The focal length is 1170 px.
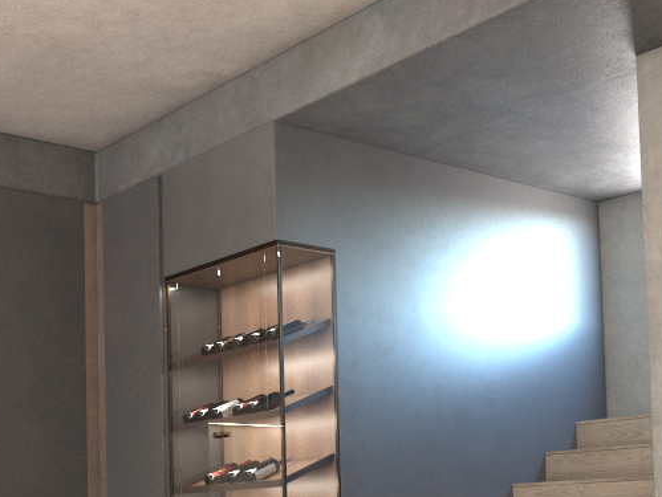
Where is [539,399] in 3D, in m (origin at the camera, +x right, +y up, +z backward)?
(1.16, -0.83, -6.47)

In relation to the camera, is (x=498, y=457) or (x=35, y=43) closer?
(x=35, y=43)

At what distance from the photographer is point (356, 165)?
5934 millimetres

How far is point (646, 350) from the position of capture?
6.69 m

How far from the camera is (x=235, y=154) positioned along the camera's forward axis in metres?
5.88

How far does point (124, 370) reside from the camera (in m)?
6.47

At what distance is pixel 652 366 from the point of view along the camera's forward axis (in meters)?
4.66

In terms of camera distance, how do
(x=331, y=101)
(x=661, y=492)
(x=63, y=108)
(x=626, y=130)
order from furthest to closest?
(x=63, y=108) → (x=626, y=130) → (x=331, y=101) → (x=661, y=492)

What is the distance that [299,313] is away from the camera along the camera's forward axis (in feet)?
18.1

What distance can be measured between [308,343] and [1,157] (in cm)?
222

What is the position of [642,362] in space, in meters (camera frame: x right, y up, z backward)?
(1.80, -0.65, -6.70)

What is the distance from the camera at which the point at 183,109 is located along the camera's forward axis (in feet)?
20.7

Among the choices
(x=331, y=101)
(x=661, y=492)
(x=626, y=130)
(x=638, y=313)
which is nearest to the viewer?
(x=661, y=492)

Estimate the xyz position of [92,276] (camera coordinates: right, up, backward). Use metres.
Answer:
(-1.36, -0.17, -6.80)

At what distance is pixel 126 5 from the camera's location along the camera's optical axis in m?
5.18

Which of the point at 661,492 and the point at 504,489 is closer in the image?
the point at 661,492

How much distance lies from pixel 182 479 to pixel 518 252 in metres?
2.24

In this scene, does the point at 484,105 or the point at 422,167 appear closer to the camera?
the point at 484,105

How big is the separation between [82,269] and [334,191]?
5.78ft

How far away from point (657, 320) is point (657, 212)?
43 centimetres

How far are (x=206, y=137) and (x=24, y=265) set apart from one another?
4.31 feet

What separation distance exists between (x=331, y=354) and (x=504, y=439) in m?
1.25

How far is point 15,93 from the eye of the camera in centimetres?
612
